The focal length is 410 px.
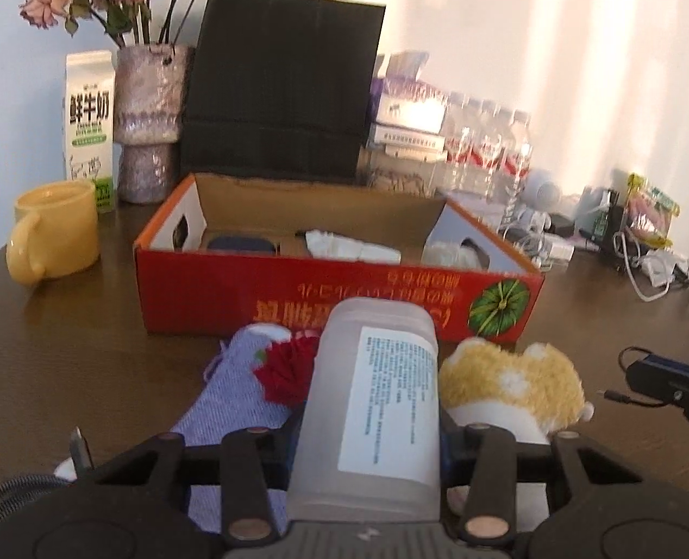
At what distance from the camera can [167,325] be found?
0.284m

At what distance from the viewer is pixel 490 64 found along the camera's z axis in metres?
0.624

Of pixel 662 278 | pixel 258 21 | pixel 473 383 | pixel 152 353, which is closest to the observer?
pixel 473 383

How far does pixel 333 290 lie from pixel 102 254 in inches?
11.23

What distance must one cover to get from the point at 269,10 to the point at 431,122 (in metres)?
0.283

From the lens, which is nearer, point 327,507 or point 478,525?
point 478,525

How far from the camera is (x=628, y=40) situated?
598mm

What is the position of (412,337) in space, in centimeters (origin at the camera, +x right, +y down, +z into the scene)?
(2.2, 1.9, 13.0)

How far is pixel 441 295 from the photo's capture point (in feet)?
1.019

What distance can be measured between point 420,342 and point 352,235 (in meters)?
0.400

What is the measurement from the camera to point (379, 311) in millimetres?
140

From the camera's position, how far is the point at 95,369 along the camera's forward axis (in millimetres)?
241

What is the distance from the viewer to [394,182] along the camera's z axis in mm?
585

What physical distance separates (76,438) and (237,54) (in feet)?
1.677

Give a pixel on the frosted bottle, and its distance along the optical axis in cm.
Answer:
[373,404], 10.5 cm

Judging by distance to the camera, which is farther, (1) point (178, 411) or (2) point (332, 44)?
(2) point (332, 44)

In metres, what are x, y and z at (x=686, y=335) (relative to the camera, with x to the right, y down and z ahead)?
(0.512, 0.073, 0.445)

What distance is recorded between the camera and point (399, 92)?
0.510 meters

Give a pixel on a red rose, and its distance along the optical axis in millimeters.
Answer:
(289, 369), 212 millimeters
